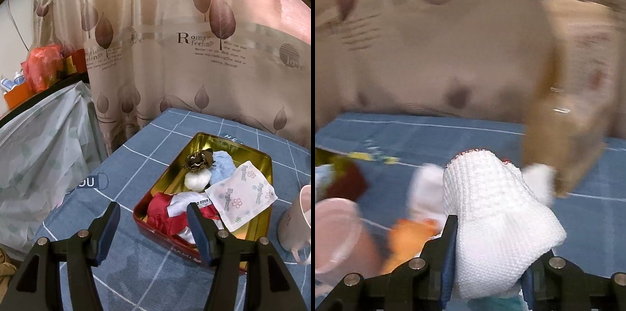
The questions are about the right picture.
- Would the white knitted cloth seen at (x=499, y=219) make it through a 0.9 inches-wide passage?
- nope
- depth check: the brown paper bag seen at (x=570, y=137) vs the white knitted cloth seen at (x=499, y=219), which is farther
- the brown paper bag
